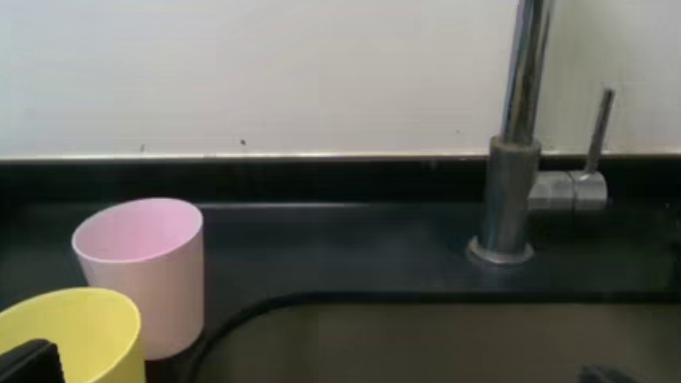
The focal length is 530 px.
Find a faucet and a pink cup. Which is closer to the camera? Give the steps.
Faucet: at (523, 189), depth ≈ 37.8 cm
Pink cup: at (117, 244), depth ≈ 32.9 cm
Depths: 32.9 < 37.8
Answer: pink cup
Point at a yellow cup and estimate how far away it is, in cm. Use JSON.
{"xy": [85, 319], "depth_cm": 26.1}
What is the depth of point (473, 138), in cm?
47.7
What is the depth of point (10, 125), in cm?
49.9
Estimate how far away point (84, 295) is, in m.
0.26
